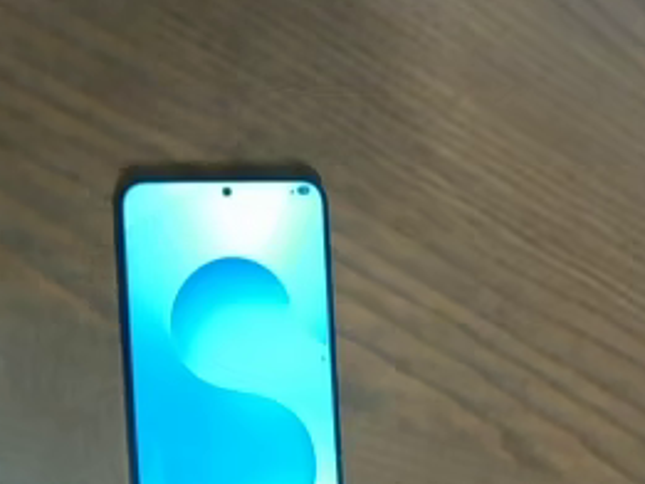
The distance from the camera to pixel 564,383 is 35 cm.
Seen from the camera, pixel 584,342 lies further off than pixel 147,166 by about 8 cm.
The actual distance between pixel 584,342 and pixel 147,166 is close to 20 cm.
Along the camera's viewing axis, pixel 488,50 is 34 cm out.
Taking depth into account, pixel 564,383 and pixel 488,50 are 15 cm apart.
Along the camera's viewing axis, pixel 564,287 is 35 cm out.
